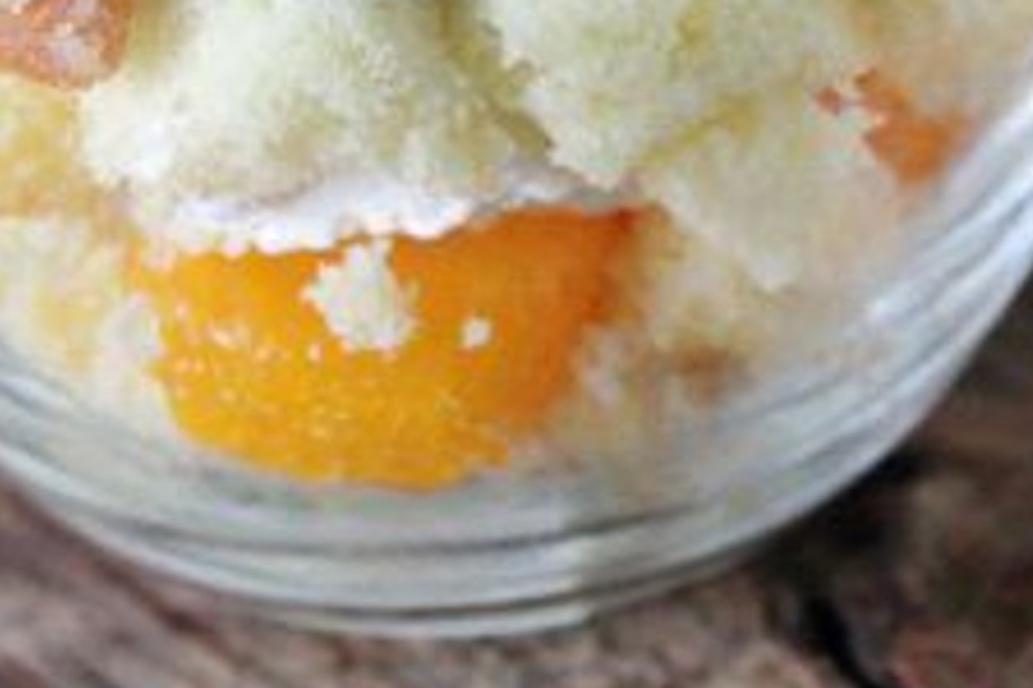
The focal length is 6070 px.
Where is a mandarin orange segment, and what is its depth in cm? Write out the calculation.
Location: (385, 347)
Endpoints: (161, 380), (611, 306)
Size in the image = sqrt((611 - 161)**2 + (380 - 306)**2) = 456 px
Real size ~ 2.4 cm
Depth = focal length * real size / size in the image = 6070 * 2.4 / 456 = 31.9 cm
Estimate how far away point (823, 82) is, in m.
0.319
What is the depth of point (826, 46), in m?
0.317
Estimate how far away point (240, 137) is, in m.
0.309
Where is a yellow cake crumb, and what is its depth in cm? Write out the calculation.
Location: (289, 82)
Endpoints: (86, 92), (511, 115)
Size in the image = sqrt((511 - 86)**2 + (115 - 92)**2) = 426 px
Real size ~ 2.2 cm
Depth = focal length * real size / size in the image = 6070 * 2.2 / 426 = 31.3 cm
